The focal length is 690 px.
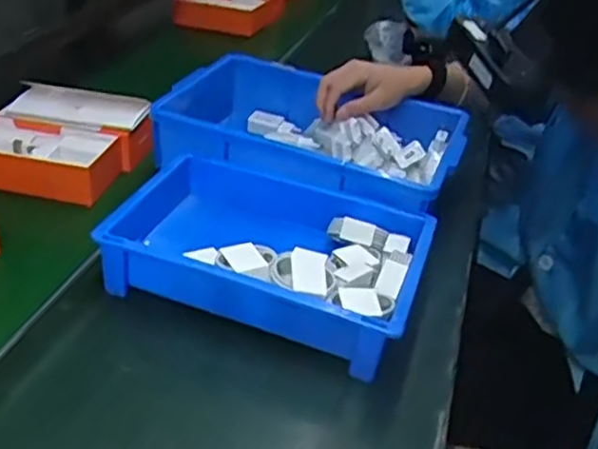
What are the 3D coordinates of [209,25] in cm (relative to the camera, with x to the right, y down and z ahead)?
(-19.6, -43.6, 149.3)

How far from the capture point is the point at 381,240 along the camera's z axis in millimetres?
751

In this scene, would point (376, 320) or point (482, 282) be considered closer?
point (376, 320)

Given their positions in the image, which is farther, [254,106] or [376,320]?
[254,106]

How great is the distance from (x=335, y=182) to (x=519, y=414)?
18.32 inches

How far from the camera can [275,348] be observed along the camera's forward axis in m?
0.658

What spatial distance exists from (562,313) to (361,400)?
418 millimetres

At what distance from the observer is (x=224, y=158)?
2.751ft

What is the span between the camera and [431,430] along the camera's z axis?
594 mm

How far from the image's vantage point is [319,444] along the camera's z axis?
1.855ft

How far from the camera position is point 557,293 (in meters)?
0.915

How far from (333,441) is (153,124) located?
1.514 ft

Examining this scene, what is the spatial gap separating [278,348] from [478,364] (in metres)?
0.439

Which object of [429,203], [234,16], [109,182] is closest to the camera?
[429,203]

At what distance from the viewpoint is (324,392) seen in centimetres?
62.1

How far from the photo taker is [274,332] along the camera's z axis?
2.165ft

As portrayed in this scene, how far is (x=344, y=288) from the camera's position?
65.6 centimetres

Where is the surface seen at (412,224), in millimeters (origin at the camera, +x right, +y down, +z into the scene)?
(126, -1, 770)

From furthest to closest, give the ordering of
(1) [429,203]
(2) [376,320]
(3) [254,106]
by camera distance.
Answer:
(3) [254,106]
(1) [429,203]
(2) [376,320]

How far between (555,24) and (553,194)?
39.0 cm

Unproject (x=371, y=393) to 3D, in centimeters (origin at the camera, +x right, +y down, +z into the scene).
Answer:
(6.5, 15.3, 62.4)

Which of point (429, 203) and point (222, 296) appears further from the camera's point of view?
point (429, 203)

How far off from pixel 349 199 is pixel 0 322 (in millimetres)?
415
